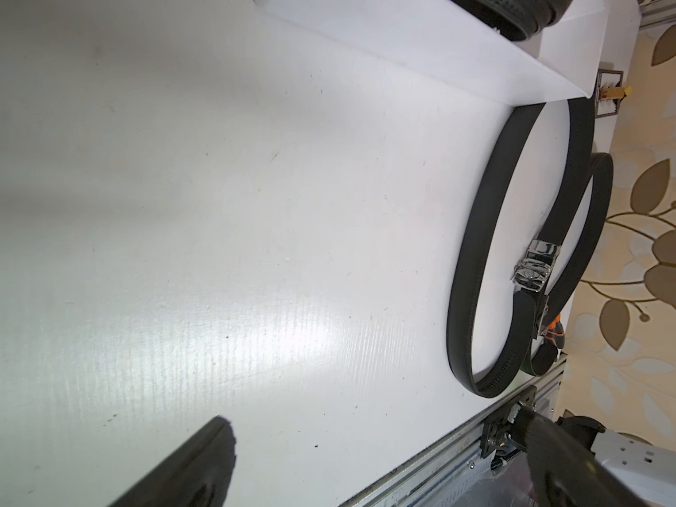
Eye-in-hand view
Query: Work out how long the silver buckle is. Tell me briefly.
Result: Maybe 3.0in.
Query: Estimate depth: the silver buckle. Tell me briefly.
Result: Estimated at 17.2in.
